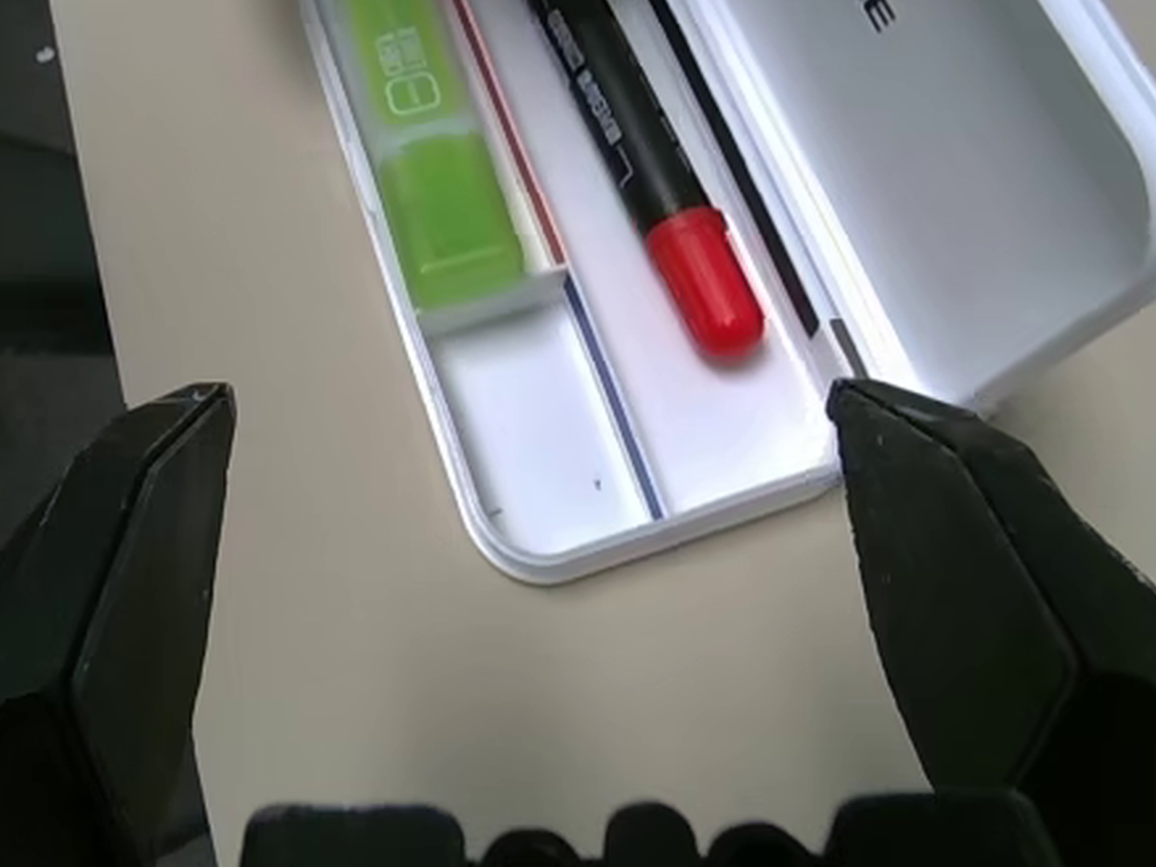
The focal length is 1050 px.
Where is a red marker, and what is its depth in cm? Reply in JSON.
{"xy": [688, 243], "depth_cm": 23.2}
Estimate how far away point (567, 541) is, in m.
0.220
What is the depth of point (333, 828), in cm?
6.2
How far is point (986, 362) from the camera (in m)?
0.186
